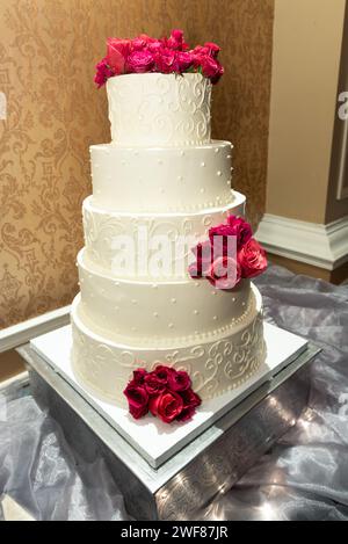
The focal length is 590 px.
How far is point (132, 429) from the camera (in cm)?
97.0
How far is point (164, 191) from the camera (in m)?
0.975
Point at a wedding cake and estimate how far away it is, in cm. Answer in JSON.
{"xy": [161, 209], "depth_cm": 98.2}
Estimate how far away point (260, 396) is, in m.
1.068
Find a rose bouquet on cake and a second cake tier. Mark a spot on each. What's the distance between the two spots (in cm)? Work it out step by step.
Rose bouquet on cake: at (158, 57), depth ≈ 95.6 cm
Second cake tier: at (159, 304), depth ≈ 97.4 cm
Difference in the image plane ≈ 40.2 cm
Depth difference = 97.4 - 95.6 = 1.8 cm
Distance = √(difference in the image plane² + depth difference²) = √(40.2² + 1.8²) = 40.2 cm
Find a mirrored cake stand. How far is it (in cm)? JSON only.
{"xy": [175, 450], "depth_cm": 94.5}
